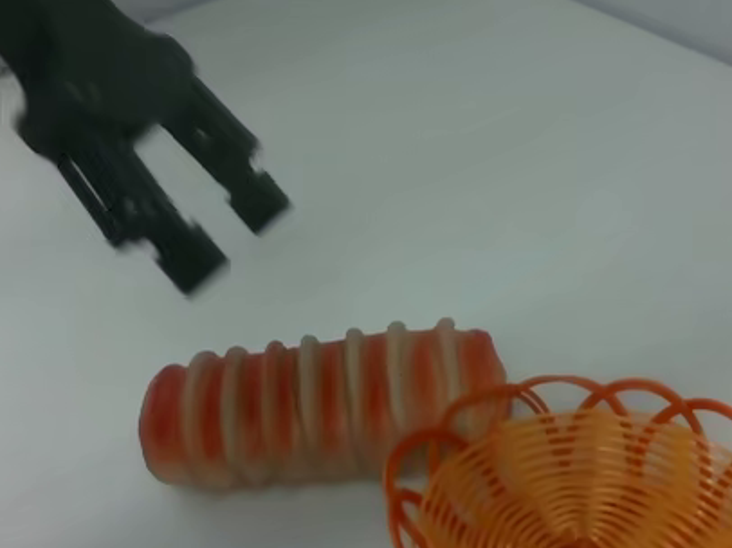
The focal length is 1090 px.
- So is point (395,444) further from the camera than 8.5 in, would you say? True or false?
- true
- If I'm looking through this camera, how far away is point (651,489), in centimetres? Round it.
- 36 cm or so.
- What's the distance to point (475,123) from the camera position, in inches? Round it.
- The camera is 25 in from point (475,123).
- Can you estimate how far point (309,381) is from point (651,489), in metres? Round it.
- Close to 0.13 m.
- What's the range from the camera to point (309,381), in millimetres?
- 409 mm.
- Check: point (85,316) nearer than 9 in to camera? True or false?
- false
